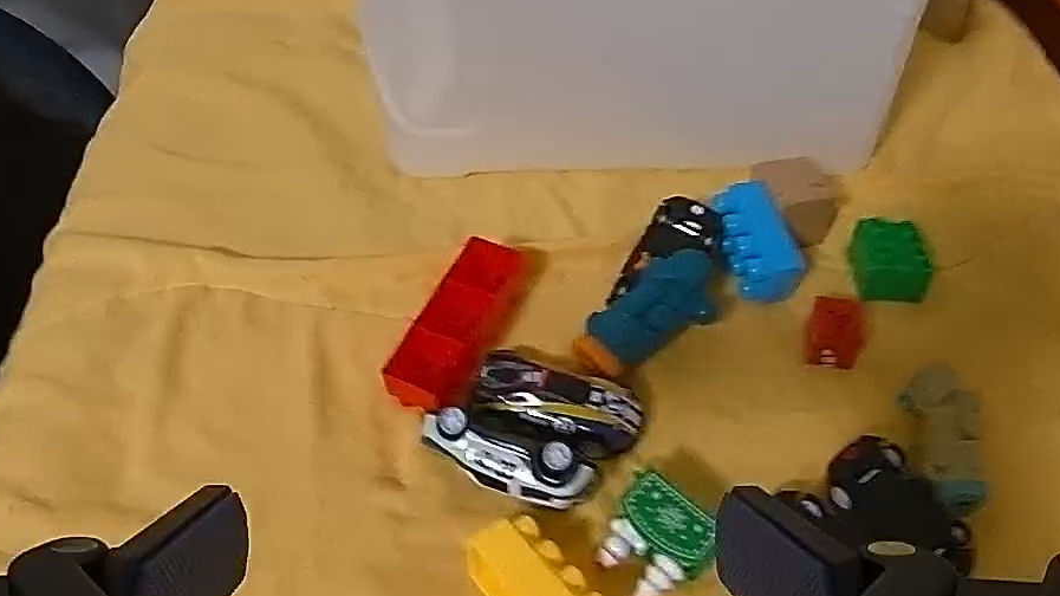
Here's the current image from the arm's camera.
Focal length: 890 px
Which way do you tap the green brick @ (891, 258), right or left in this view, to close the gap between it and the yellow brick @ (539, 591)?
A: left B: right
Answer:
A
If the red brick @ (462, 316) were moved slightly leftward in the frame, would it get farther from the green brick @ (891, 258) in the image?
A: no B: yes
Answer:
B
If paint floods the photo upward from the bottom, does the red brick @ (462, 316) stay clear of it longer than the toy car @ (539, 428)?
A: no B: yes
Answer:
B
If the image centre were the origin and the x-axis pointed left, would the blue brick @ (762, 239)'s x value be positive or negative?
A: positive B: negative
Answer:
B
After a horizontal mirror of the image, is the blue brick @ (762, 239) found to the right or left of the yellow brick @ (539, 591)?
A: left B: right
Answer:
A
